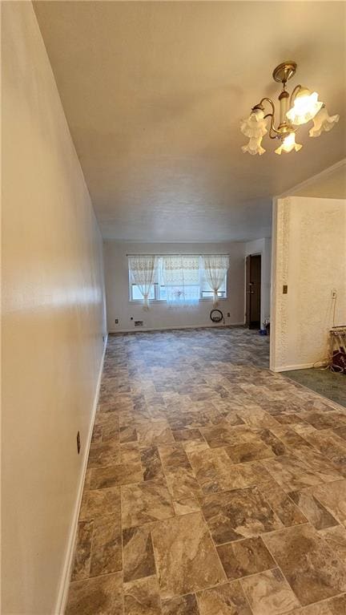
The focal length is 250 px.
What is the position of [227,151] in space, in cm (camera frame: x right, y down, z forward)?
(43, -124, 196)

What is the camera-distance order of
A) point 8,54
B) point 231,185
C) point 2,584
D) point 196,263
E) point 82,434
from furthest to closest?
point 196,263 → point 231,185 → point 82,434 → point 8,54 → point 2,584

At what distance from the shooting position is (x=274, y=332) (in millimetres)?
3385

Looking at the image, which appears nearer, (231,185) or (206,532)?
(206,532)

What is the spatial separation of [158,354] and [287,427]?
261cm

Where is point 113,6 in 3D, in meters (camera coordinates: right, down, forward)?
(-0.22, -1.12, 0.93)

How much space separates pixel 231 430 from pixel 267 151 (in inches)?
92.7

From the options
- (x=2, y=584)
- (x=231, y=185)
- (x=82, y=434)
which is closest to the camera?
(x=2, y=584)

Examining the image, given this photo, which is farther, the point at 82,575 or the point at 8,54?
the point at 82,575

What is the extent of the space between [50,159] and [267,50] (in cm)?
110

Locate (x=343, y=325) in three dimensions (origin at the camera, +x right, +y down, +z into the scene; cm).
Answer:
(250, 26, 361)

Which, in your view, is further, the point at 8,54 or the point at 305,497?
the point at 305,497

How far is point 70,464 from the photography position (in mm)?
1271

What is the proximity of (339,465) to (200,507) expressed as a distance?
1039mm

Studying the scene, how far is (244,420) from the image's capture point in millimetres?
2297

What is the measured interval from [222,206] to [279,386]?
8.10ft

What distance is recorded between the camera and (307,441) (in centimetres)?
197

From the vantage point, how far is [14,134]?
27.2 inches

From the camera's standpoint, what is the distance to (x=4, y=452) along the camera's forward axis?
1.82 feet

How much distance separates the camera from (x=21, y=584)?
2.05ft

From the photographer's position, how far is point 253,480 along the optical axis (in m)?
1.60

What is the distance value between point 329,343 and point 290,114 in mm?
3264

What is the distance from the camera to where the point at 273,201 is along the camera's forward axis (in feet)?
10.7
